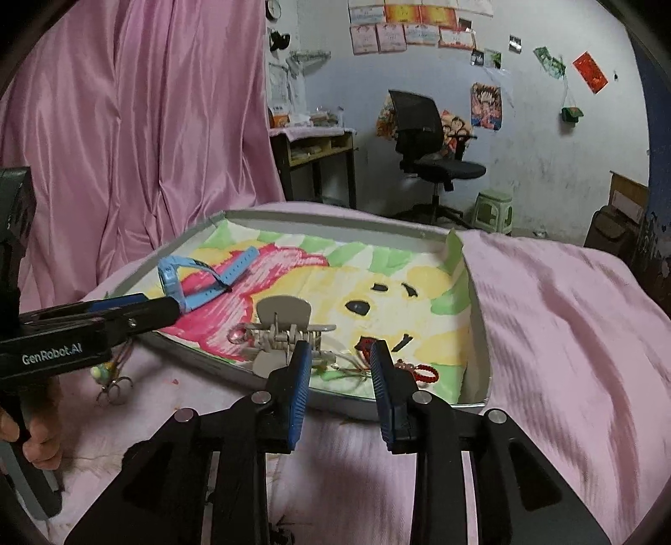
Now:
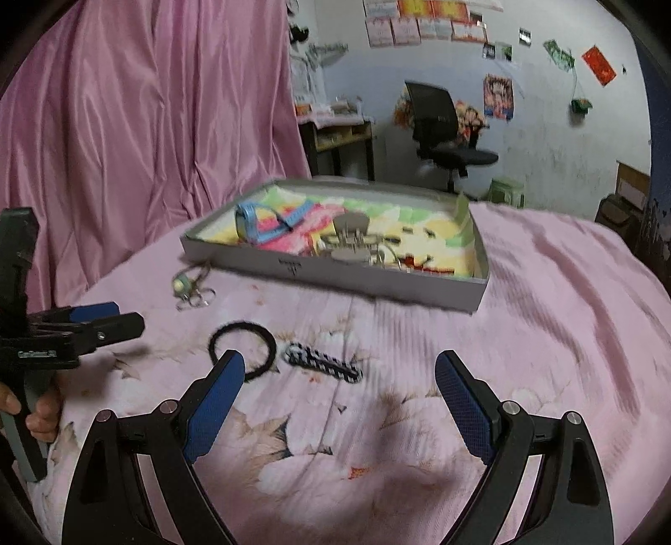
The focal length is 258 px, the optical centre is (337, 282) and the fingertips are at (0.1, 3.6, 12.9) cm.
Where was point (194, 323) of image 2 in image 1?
[111, 428]
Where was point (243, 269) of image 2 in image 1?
[167, 352]
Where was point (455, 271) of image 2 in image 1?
[441, 372]
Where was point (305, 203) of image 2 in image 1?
[255, 246]
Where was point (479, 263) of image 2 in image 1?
[476, 354]
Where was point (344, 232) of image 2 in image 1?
[274, 329]
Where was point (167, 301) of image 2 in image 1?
[89, 388]
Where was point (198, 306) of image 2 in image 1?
[116, 402]
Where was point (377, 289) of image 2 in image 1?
[323, 405]
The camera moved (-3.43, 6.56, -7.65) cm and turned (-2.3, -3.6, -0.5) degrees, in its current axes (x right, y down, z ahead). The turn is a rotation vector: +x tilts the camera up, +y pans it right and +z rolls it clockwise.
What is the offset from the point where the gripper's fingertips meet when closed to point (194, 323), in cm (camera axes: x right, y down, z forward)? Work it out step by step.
In image 1: (111, 428)
Lens distortion: too large to triangulate
Depth by eye: about 20.0 cm
Right of the camera: about -12.6 cm
Down from the camera: about 3.5 cm
From the fingertips = (right, down, depth) - fingertips = (-12.6, 3.5, 20.0) - (0.1, 3.6, 12.9) = (-12.7, -0.1, 7.1) cm
Between the fingers? no
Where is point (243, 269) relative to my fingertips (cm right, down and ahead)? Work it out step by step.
In image 1: (167, 352)
Lens distortion: too large to triangulate
Depth by eye: about 26.5 cm
Right of the camera: about -10.1 cm
Down from the camera: about -1.4 cm
From the fingertips = (right, down, depth) - fingertips = (-10.1, -1.4, 26.5) - (0.1, 3.6, 12.9) = (-10.2, -5.0, 13.6) cm
Between the fingers? no
